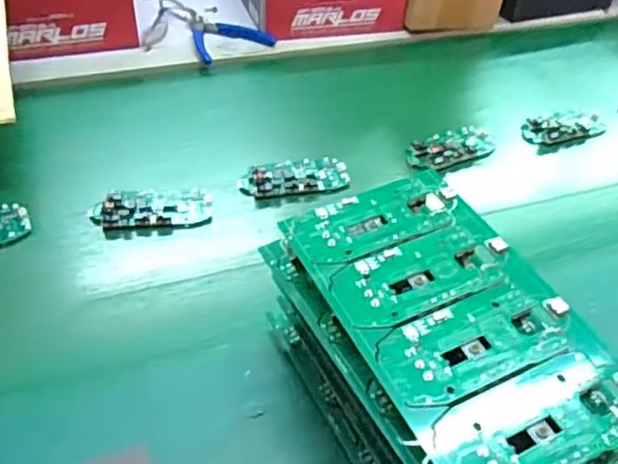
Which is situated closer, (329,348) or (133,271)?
(329,348)

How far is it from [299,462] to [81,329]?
0.177 meters

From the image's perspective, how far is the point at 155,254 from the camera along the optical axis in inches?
19.23

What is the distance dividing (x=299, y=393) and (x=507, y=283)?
0.148 m

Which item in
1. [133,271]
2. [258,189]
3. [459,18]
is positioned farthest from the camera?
[459,18]

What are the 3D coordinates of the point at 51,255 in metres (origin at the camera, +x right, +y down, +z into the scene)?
(-0.196, 0.018, 0.475)

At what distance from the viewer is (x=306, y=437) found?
0.374 m

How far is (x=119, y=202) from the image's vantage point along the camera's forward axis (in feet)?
1.672

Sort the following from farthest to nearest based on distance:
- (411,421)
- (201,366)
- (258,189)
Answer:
1. (258,189)
2. (201,366)
3. (411,421)

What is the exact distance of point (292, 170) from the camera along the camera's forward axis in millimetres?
560

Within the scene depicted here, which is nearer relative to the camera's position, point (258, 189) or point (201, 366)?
point (201, 366)

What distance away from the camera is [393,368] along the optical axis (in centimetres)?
29.4

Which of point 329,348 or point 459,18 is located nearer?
point 329,348

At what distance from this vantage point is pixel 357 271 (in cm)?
33.6

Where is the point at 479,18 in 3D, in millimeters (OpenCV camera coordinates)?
(210, -263, 766)

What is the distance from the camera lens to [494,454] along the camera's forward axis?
0.867 feet

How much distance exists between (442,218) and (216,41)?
0.451 meters

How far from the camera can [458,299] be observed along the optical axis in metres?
0.326

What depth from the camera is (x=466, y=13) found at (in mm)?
752

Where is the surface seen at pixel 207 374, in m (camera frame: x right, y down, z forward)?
(-0.065, 0.091, 0.399)

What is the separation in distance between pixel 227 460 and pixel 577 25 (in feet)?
2.567

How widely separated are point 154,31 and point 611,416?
2.072ft
